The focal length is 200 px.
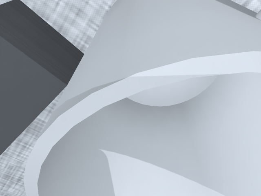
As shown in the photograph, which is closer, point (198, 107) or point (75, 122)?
point (75, 122)

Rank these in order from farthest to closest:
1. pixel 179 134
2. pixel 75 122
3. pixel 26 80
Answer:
pixel 179 134
pixel 26 80
pixel 75 122

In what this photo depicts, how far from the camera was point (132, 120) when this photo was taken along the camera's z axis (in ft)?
0.436

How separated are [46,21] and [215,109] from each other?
0.118 metres

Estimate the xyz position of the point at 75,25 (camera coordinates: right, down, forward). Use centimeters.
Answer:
(-3.4, -4.5, 12.4)

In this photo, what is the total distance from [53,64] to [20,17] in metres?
0.032

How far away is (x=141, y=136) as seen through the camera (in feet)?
0.409

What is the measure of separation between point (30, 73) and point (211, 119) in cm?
10.5

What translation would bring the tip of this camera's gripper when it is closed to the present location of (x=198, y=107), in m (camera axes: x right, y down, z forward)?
(0.038, -0.027, 0.011)

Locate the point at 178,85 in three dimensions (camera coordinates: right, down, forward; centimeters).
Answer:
(3.4, -0.9, 14.2)

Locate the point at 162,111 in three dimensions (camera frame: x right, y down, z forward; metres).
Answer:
(0.024, 0.010, 0.148)

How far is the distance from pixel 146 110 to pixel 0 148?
10.4cm

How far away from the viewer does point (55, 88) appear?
0.340 ft

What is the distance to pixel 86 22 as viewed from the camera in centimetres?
12.2

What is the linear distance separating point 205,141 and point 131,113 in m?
0.050

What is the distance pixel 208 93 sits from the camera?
138 millimetres

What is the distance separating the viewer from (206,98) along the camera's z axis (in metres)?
0.137

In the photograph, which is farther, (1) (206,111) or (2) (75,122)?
(1) (206,111)

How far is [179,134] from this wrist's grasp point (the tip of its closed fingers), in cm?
2.5

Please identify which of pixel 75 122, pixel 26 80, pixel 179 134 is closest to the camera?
pixel 75 122

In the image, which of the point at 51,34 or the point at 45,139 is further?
the point at 51,34

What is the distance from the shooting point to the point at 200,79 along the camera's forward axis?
0.138 metres

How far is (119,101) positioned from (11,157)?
142mm

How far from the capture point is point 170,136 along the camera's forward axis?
0.415 feet

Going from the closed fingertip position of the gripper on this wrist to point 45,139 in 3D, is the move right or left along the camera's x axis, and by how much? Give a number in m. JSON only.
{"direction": "left", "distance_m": 0.024}

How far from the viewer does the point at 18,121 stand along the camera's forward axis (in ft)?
0.388
